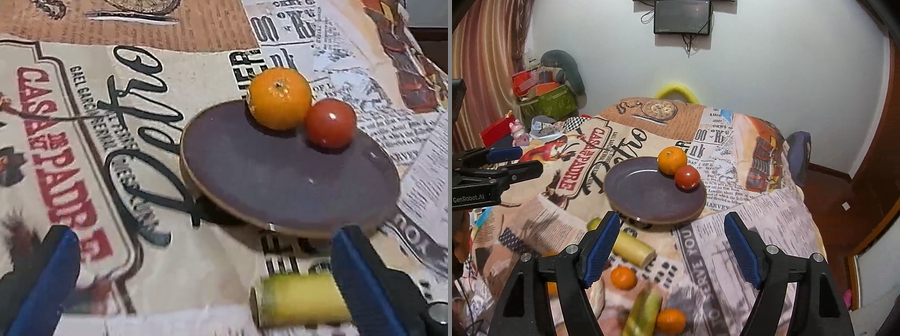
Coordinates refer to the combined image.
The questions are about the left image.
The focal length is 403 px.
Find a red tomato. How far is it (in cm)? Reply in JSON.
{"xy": [329, 124], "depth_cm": 36.1}
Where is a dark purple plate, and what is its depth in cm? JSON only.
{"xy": [285, 178], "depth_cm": 34.1}
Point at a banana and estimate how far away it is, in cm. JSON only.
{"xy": [298, 299], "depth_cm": 23.2}
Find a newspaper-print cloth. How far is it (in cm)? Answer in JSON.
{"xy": [50, 123], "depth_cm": 37.2}
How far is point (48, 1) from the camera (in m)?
0.489
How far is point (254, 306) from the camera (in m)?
0.251
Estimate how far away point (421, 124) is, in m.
0.405
